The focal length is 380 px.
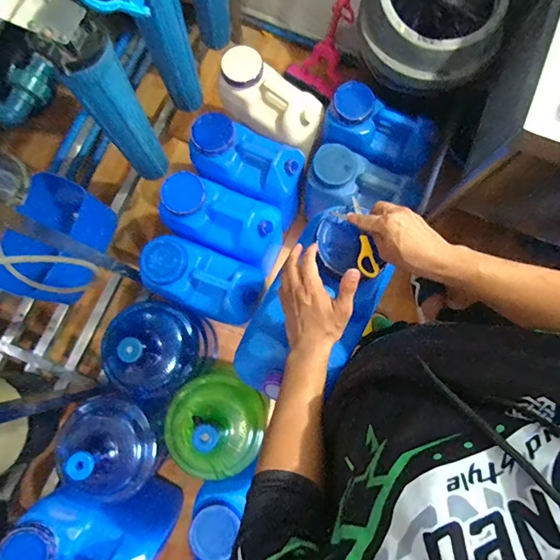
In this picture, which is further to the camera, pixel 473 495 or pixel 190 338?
pixel 190 338

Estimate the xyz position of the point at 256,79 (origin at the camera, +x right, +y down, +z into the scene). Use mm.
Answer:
(-65, -567, 1074)

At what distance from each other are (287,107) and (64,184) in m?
0.661

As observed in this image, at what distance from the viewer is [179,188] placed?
1019 millimetres

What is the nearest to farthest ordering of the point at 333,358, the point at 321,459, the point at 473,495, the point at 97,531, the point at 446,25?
the point at 473,495 → the point at 321,459 → the point at 333,358 → the point at 97,531 → the point at 446,25

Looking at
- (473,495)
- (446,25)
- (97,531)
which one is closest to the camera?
(473,495)

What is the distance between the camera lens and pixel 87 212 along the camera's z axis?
108.4 centimetres

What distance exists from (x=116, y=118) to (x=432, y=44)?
2.474 ft

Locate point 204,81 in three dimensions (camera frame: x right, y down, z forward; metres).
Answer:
(-0.287, -0.762, 1.467)

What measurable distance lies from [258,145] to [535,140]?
680mm

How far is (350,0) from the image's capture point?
116.0cm

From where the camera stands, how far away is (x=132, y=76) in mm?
1433

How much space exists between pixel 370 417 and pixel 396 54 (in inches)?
37.56

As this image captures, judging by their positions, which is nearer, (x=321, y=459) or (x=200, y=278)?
(x=321, y=459)

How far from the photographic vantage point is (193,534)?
0.883m

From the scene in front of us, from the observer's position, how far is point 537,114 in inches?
21.81

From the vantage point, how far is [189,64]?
1.003 meters

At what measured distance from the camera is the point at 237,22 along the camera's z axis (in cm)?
144.5

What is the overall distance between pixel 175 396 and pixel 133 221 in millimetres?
701

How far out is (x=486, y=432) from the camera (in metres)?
0.243

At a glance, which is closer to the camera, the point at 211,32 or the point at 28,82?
the point at 28,82

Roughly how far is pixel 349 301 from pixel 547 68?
476 millimetres

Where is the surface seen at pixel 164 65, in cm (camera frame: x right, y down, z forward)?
(-30.3, -56.3, 100.6)
